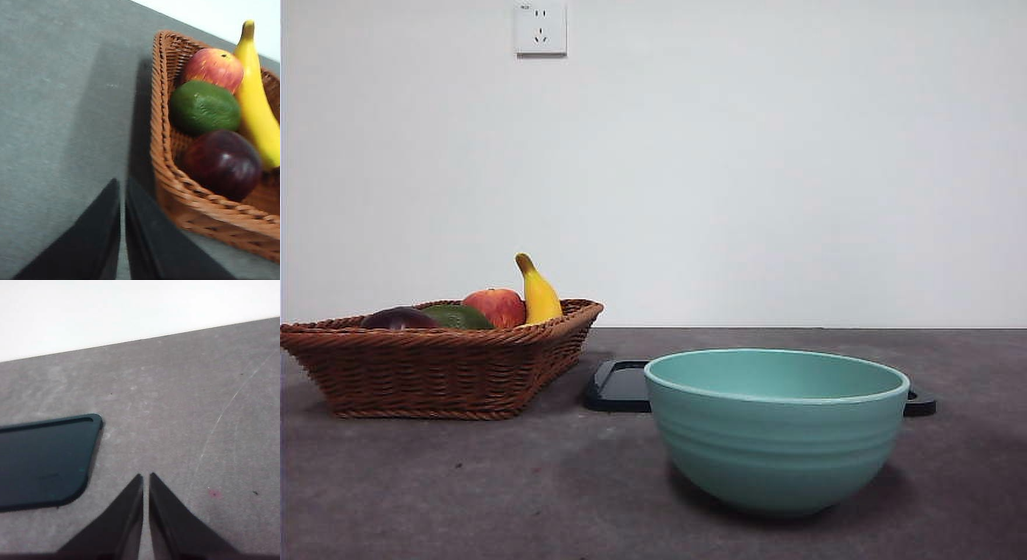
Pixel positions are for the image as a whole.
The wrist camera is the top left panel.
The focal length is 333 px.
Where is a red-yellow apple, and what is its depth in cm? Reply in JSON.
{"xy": [213, 67], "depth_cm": 38.0}
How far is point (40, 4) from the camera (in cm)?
50.9
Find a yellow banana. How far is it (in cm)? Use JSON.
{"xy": [259, 111], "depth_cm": 37.8}
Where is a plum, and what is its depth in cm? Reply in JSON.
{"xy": [222, 163], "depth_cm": 26.4}
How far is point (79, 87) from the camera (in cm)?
37.0
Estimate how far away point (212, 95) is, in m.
0.337
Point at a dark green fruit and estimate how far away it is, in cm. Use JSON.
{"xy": [204, 106], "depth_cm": 33.1}
